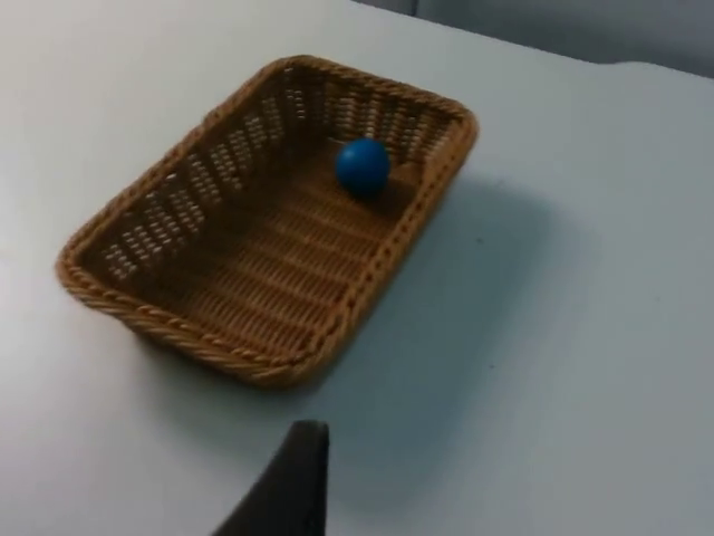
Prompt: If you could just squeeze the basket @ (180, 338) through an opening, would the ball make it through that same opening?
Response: yes

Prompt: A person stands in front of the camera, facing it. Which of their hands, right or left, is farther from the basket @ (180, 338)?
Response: left

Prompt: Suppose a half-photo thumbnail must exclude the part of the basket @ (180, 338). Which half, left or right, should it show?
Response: right

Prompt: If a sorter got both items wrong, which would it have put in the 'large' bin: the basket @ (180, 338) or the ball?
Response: the ball

